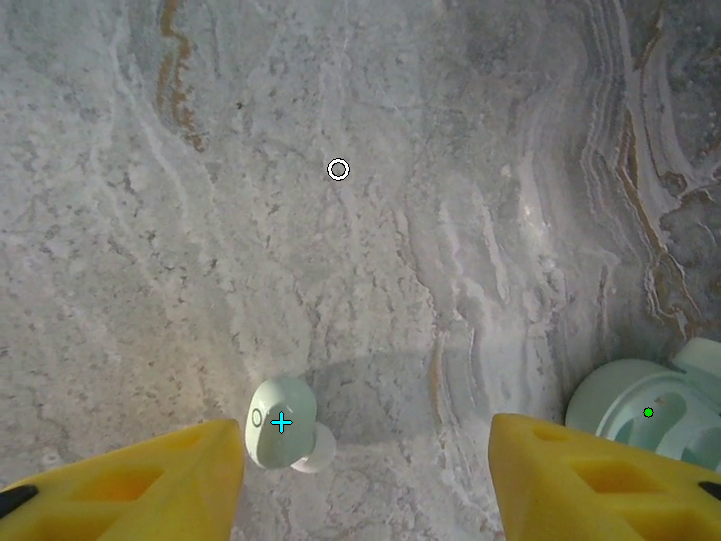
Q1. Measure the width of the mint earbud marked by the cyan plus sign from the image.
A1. 0.020 m.

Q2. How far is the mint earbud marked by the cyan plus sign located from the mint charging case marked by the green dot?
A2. 0.101 m.

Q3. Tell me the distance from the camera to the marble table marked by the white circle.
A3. 0.101 m.

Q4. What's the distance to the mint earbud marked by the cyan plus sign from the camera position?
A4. 0.100 m.

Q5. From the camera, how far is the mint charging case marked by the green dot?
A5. 0.122 m.

